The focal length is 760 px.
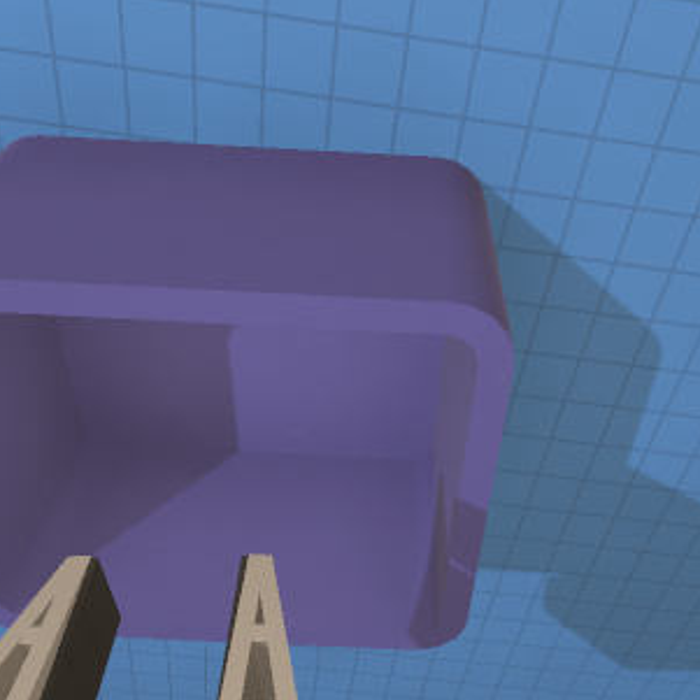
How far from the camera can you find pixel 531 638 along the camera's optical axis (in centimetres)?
33.1

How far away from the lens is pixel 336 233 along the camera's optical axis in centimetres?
17.1

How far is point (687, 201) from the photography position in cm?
21.2

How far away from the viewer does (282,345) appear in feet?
0.803

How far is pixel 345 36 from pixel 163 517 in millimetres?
153

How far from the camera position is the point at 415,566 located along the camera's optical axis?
229 mm

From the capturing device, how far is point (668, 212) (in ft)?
0.704

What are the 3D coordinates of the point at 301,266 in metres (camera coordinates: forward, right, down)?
(0.158, -0.010, -0.017)

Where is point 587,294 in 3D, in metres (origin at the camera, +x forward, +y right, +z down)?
(0.231, 0.072, -0.017)

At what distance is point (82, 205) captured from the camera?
0.587 feet

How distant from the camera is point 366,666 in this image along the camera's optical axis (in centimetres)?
35.0
